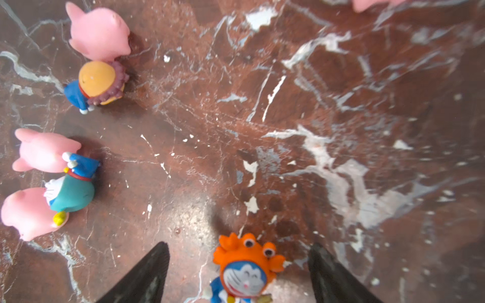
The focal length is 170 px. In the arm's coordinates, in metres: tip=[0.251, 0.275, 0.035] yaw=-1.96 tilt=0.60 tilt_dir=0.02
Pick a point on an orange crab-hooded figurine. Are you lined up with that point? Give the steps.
Orange crab-hooded figurine: at (250, 262)
Where the gripper would land if lowered vertically: (237, 245)
Gap right in the picture ~ 0.009 m
Gap up in the picture ~ -0.005 m
Picture right, in the arm's axes = (cos(yaw), sin(yaw)) = (cos(-1.96), sin(-1.96)) = (-0.379, -0.925)
Picture up, in the arm's axes = (-sin(yaw), cos(yaw)) = (0.925, -0.379)
Move = gap right * picture right + gap up * picture up = 0.009 * (-0.379, -0.925) + (-0.005) * (0.925, -0.379) = (-0.008, -0.006) m
Goal = tip + move = (0.251, 0.275) + (-0.008, -0.006) = (0.243, 0.269) m
Length of the move = sqrt((-0.008)**2 + (-0.006)**2) = 0.010 m
Lined up (within 0.02 m)? 0.010 < 0.02, so yes
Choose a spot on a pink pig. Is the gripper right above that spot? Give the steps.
Pink pig: at (100, 30)
Where the gripper would land if lowered vertically: (237, 245)
Gap right in the picture ~ -0.104 m
Gap up in the picture ~ 0.139 m
Picture right, in the arm's axes = (cos(yaw), sin(yaw)) = (cos(-1.96), sin(-1.96)) = (-0.379, -0.925)
Picture up, in the arm's axes = (-sin(yaw), cos(yaw)) = (0.925, -0.379)
Move = gap right * picture right + gap up * picture up = -0.104 * (-0.379, -0.925) + 0.139 * (0.925, -0.379) = (0.168, 0.044) m
Goal = tip + move = (0.251, 0.275) + (0.168, 0.044) = (0.419, 0.319) m
Length of the move = sqrt(0.168**2 + 0.044**2) = 0.174 m
Lined up (within 0.02 m)? 0.174 >= 0.02, so no
